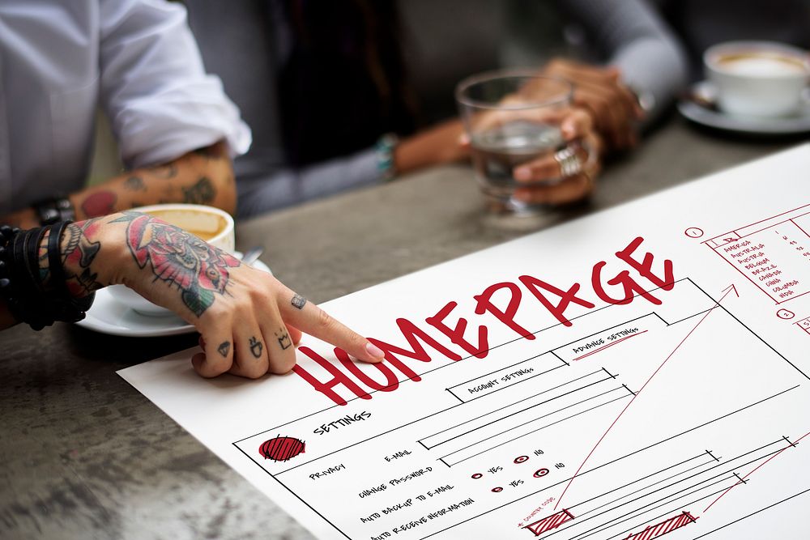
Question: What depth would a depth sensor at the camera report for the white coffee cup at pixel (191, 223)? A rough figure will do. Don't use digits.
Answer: Seventy-eight centimetres

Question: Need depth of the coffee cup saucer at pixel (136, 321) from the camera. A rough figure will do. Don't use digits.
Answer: Seventy-two centimetres

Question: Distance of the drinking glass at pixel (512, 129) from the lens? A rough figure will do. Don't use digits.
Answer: Eighty-eight centimetres

